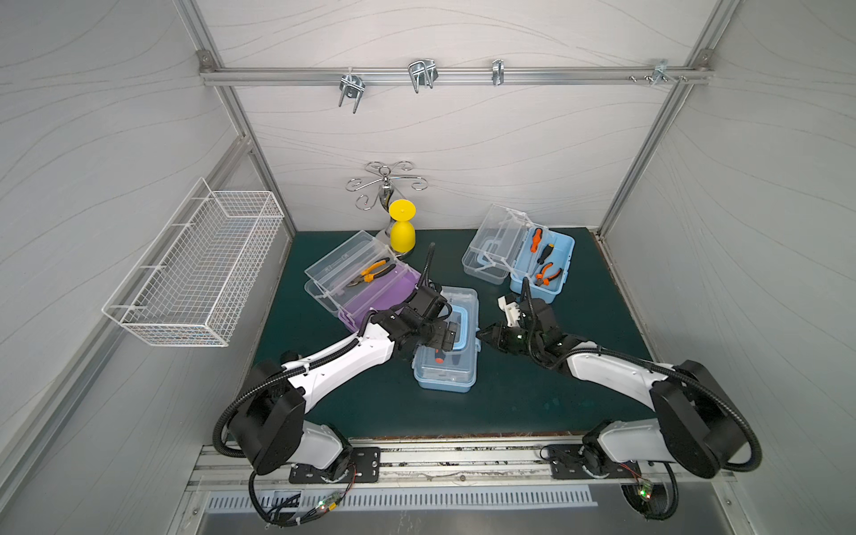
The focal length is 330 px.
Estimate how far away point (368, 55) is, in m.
0.797
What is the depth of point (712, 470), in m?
0.423
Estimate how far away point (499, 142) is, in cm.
98.3
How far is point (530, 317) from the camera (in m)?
0.681
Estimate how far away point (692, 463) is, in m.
0.448
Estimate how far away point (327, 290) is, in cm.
91.7
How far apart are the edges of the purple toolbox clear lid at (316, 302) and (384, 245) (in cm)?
26.5
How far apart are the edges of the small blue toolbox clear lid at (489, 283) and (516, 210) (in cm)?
29.5
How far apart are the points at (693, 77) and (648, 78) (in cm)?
11.6
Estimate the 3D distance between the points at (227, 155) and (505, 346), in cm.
87.7
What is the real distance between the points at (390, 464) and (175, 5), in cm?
112.4
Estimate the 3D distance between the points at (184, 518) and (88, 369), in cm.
42.3
